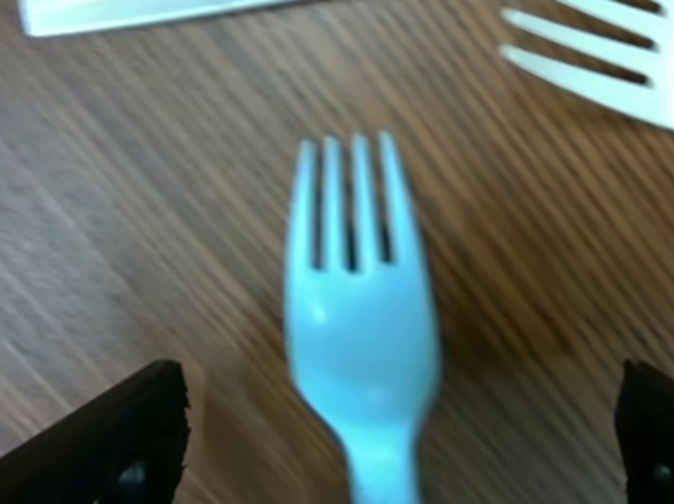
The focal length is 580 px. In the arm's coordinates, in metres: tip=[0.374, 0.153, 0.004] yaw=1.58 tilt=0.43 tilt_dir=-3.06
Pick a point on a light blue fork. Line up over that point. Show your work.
Light blue fork: pixel (362, 327)
Where the gripper would land: (400, 376)
Offset right in the picture ≈ -0.007 m
Offset up in the picture ≈ 0.008 m
Picture right, in the arm's axes = (cos(yaw), sin(yaw)) = (cos(1.58), sin(1.58)) = (-0.009, 1.000)
Picture up, in the arm's axes = (-sin(yaw), cos(yaw)) = (-1.000, -0.009)
Move = offset right × picture right + offset up × picture up = -0.007 × (-0.009, 1.000) + 0.008 × (-1.000, -0.009) = (-0.008, -0.007) m
Target = tip + move = (0.374, 0.153) + (-0.008, -0.007) = (0.366, 0.146) m
Distance to move = √((-0.008)² + (-0.007)²) = 0.011 m
Lined up before moving (within 0.02 m)? 0.011 < 0.02, so yes
